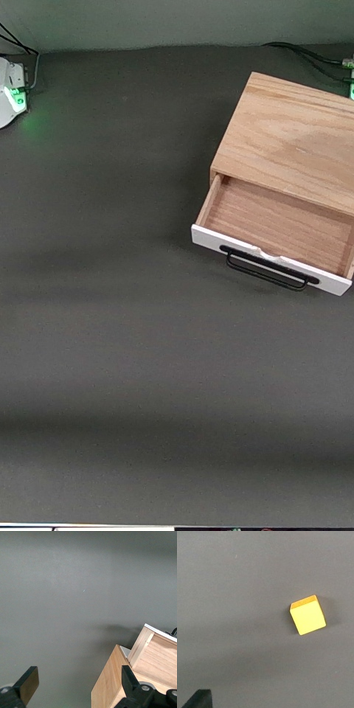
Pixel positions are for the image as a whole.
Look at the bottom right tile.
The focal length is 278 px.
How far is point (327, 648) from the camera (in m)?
0.554
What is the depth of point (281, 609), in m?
0.535
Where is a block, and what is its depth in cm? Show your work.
Location: (307, 616)
Opposite edges: (301, 599), (313, 630)
Size in the image = √((313 - 301)² + (630 - 599)²) = 33 px
Real size ≈ 6.2 cm
Depth = focal length × real size / size in the image = 278 × 6.2 / 33 = 52.2 cm
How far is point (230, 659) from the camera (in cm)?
55.5
